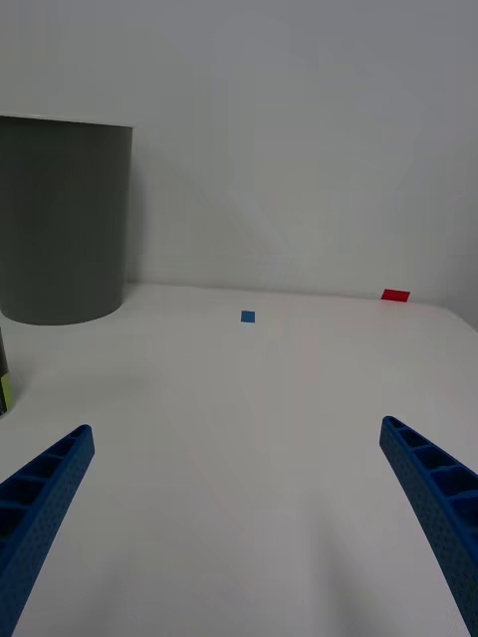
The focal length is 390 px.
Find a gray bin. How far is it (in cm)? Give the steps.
Pixel: (62, 224)
Edges: (66, 121), (66, 324)
Size in the image = 324 - 121 = 203 px
Real size ≈ 24.2 cm
Distance = focal length × real size / size in the image = 390 × 24.2 / 203 = 46.5 cm
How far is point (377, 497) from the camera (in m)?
0.271
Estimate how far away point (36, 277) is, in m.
0.480
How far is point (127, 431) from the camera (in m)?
0.335
